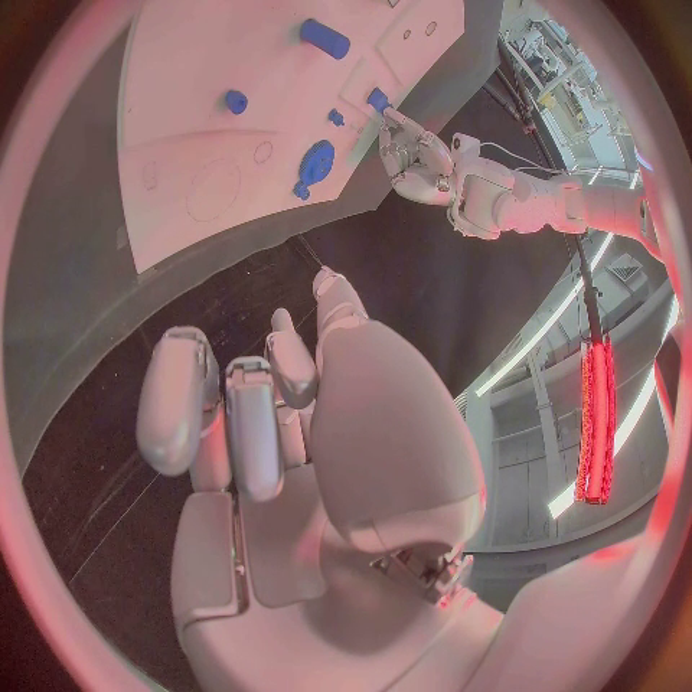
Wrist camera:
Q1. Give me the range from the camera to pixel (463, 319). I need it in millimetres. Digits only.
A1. 942

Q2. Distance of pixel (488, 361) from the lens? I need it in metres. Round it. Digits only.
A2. 0.98

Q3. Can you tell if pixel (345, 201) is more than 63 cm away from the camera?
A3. no

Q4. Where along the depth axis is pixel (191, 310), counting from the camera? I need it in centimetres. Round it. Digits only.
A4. 59

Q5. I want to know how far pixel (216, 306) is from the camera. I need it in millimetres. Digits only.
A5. 644

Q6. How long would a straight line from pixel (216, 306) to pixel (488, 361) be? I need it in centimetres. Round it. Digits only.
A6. 142

